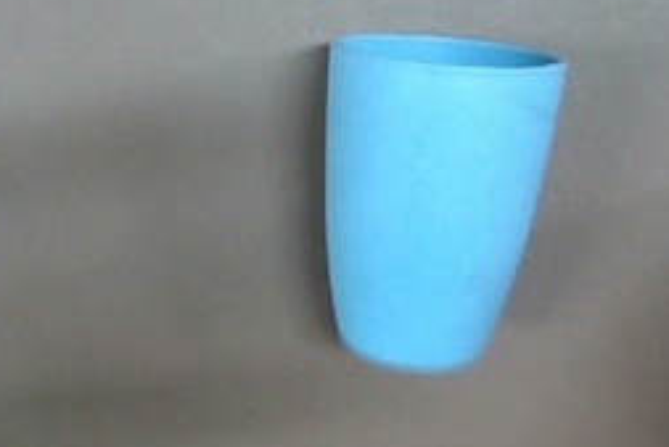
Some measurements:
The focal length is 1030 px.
1. Which way should the gripper drift, right or left, to steer clear of the light-blue cup?
Left
2. Counting pixel columns from the left edge, does the light-blue cup come before the middle column?
No
